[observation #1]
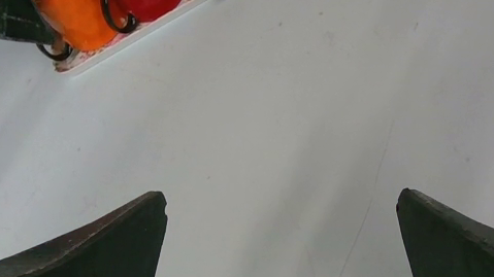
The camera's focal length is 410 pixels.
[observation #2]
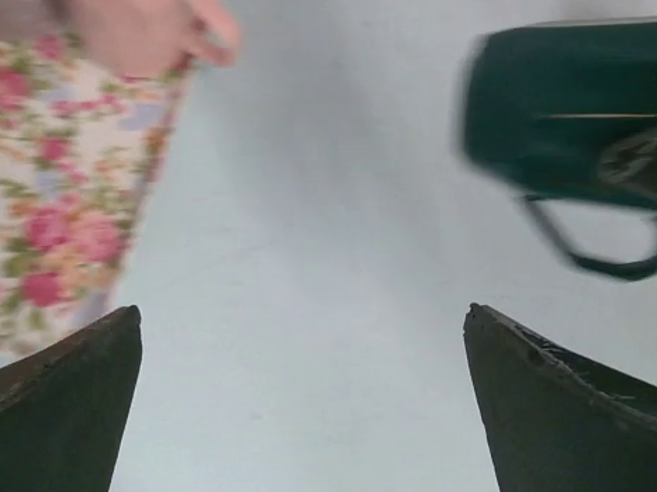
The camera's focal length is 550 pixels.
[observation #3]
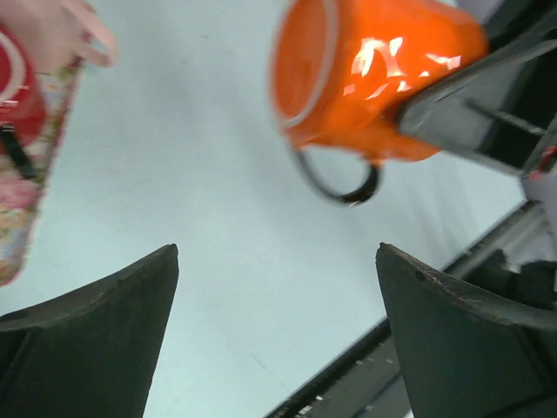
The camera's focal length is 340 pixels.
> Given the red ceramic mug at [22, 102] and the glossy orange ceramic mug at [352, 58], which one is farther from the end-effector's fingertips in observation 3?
the red ceramic mug
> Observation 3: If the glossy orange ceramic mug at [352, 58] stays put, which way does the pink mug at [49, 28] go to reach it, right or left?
right
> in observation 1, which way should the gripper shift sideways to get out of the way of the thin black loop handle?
right
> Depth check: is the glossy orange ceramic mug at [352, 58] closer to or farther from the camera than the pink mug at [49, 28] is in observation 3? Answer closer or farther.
closer
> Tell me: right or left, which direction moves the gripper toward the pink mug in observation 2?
left
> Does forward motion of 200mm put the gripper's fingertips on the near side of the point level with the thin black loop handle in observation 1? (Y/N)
Y
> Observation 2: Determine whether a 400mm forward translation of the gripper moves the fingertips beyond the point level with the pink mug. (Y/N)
Y
